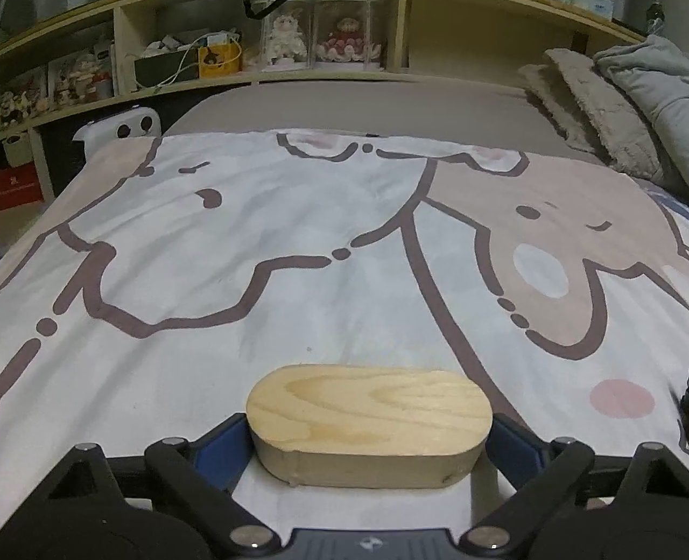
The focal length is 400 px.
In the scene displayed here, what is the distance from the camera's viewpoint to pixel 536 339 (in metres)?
0.201

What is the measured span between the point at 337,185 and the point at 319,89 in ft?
1.816

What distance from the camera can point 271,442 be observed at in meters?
0.120

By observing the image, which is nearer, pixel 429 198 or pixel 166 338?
pixel 166 338

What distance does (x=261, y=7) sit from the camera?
31.70 inches

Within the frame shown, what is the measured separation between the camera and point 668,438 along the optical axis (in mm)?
144

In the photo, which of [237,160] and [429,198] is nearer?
[429,198]

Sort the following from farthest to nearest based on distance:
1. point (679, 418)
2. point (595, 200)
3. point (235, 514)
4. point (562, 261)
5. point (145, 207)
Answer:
point (595, 200) → point (145, 207) → point (562, 261) → point (679, 418) → point (235, 514)

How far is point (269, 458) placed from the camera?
124 mm

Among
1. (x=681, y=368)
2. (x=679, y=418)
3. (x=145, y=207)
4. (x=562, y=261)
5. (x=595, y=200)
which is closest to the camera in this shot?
(x=679, y=418)

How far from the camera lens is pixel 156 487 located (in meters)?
0.078

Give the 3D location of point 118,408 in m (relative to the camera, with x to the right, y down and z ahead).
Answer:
(-0.098, 0.052, 0.145)

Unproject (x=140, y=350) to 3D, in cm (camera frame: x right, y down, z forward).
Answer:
(-10.0, 3.2, 17.5)

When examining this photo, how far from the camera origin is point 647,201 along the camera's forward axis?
0.384 meters

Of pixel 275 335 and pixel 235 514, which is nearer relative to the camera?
pixel 235 514

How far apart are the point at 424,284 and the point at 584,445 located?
15.7 cm

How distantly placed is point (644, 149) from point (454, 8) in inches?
29.27

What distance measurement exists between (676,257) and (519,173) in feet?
0.653

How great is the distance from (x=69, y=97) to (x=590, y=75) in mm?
1341

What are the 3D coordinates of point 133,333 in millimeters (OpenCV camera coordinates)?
(-109, 25, 184)

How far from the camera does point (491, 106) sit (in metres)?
0.781

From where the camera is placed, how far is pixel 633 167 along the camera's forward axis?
0.583 meters

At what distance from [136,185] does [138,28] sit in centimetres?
87.3
